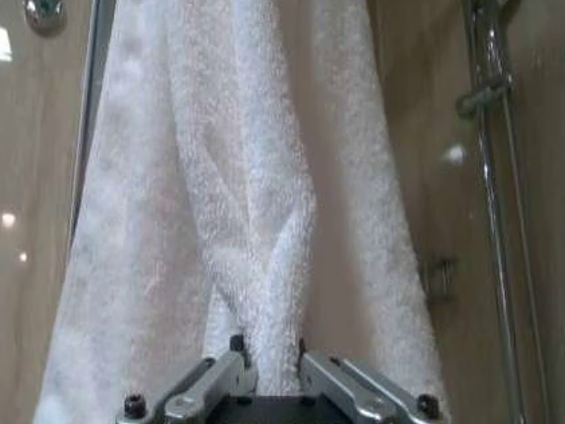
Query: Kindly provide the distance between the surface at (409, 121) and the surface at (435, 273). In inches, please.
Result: 13.5
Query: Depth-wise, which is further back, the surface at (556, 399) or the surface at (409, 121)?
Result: surface at (409, 121)
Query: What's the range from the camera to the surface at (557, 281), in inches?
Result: 35.8
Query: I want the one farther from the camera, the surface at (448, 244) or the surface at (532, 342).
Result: surface at (448, 244)
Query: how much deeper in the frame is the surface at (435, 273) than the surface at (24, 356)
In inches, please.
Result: 11.6
